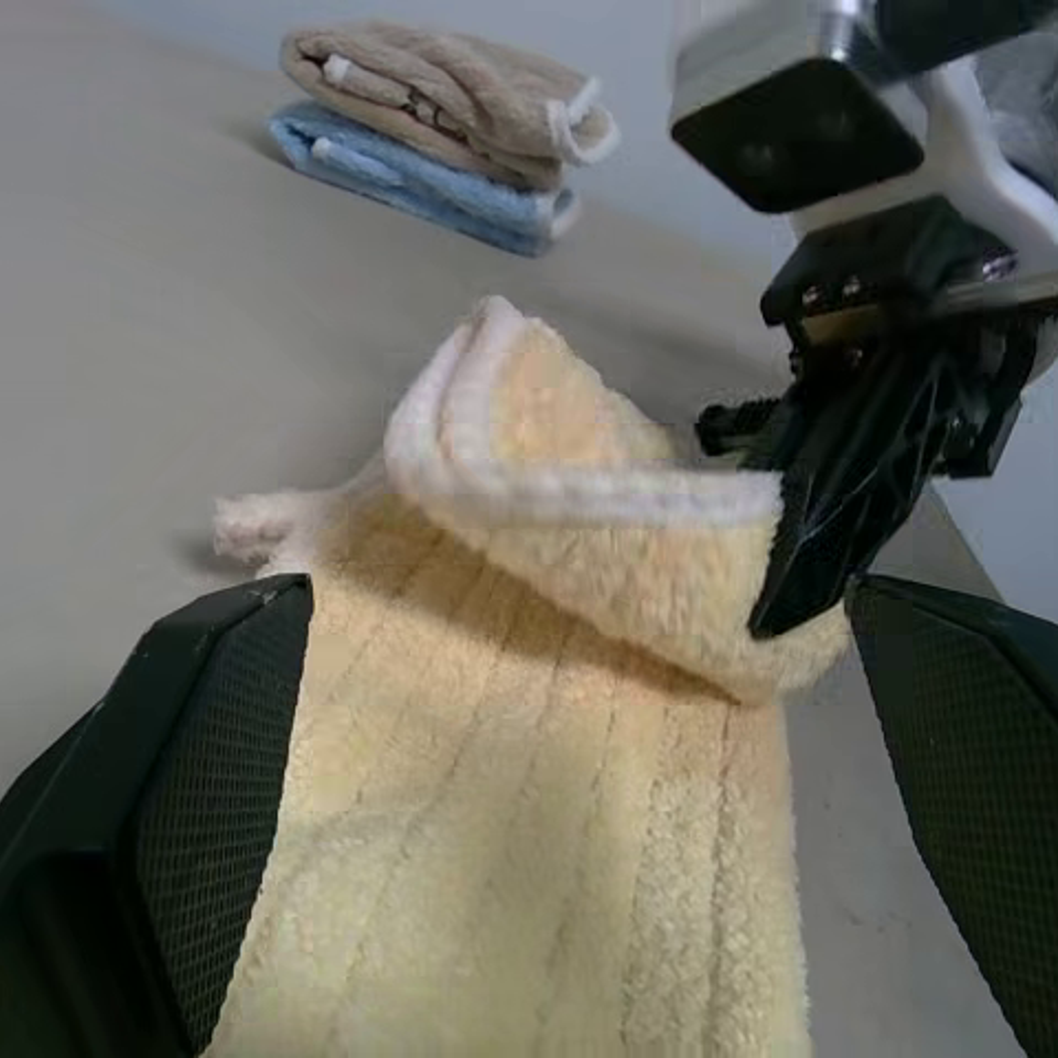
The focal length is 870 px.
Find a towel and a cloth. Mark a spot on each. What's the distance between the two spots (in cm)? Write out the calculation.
Towel: at (501, 111), depth ≈ 42.5 cm
Cloth: at (530, 858), depth ≈ 14.2 cm
Offset across the image ≈ 26.1 cm
Depth offset = 42.5 − 14.2 = 28.3 cm
Total distance = √(offset across the image² + depth offset²) = √(26.1² + 28.3²) = 38.5 cm
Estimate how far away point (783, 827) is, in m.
0.163
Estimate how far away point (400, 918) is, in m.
0.125
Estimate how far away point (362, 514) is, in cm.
18.8
